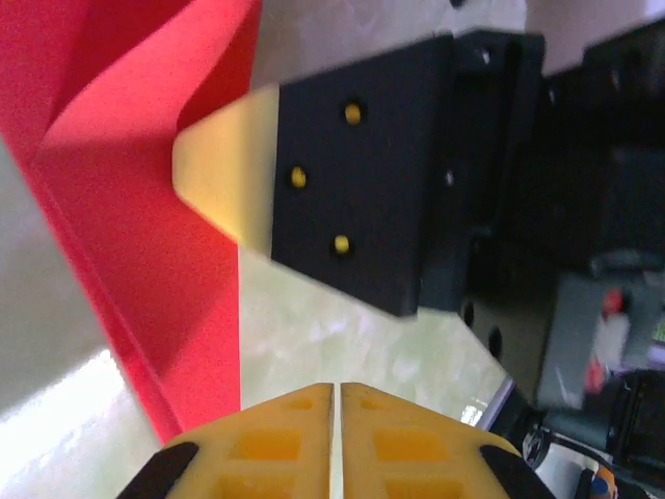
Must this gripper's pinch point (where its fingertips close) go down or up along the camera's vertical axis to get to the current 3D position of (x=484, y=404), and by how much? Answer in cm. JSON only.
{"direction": "down", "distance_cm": 8.7}

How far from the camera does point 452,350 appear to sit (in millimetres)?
250

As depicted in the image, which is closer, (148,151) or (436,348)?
(148,151)

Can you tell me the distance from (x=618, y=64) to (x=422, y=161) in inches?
1.44

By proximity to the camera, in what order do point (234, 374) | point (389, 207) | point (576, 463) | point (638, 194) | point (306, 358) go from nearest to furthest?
1. point (638, 194)
2. point (389, 207)
3. point (234, 374)
4. point (306, 358)
5. point (576, 463)

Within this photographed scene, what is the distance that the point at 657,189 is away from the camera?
6.0cm

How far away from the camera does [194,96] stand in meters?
0.11

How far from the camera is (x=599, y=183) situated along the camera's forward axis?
62mm

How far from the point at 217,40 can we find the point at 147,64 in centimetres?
2.2

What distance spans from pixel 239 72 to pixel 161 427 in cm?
10.6

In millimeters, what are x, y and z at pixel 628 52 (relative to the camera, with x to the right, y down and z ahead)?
(50, -34, 69)

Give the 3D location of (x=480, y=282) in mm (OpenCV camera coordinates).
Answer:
(34, 8, 93)

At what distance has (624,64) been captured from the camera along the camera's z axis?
0.226ft

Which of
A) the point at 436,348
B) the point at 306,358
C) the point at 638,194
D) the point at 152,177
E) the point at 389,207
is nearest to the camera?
the point at 638,194

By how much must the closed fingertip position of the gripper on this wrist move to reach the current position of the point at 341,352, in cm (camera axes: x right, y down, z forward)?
(0.3, 1.4, 7.7)

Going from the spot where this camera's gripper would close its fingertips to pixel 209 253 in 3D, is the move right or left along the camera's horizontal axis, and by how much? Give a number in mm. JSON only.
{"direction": "left", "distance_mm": 37}

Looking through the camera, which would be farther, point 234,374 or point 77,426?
point 234,374

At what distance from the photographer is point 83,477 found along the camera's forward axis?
0.342 feet

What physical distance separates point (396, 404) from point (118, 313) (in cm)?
7.3

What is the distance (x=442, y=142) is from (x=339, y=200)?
0.97 inches

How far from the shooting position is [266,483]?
0.192 ft

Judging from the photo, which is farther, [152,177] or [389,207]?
[152,177]

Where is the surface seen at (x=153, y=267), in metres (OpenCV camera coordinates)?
(-0.048, 0.005, 0.108)

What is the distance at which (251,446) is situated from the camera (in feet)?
0.23

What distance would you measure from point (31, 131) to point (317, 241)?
0.07 meters

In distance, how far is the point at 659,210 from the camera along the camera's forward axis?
6.1 cm

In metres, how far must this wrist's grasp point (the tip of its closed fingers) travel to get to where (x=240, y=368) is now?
0.05
